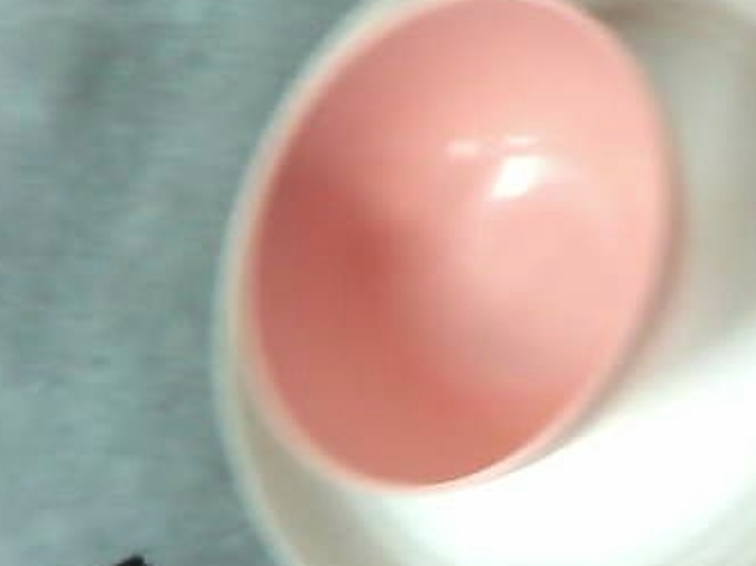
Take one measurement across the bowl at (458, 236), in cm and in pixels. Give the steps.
Physical size ≈ 11.9 cm
Edge pixels: (327, 453), (595, 23)
Size in the image = √((595 - 327)² + (453 - 23)²) = 507 px
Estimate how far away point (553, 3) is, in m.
0.23
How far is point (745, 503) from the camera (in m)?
0.24
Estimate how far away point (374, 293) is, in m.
0.29
